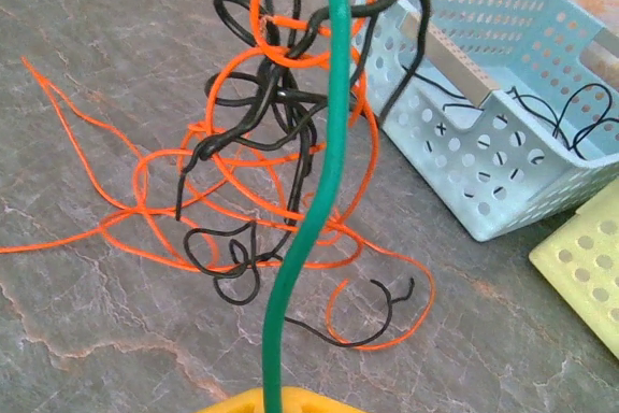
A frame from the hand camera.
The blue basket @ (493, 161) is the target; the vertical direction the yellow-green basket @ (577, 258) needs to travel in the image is up.
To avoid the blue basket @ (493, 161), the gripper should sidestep left.
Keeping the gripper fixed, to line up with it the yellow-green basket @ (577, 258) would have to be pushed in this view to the left.
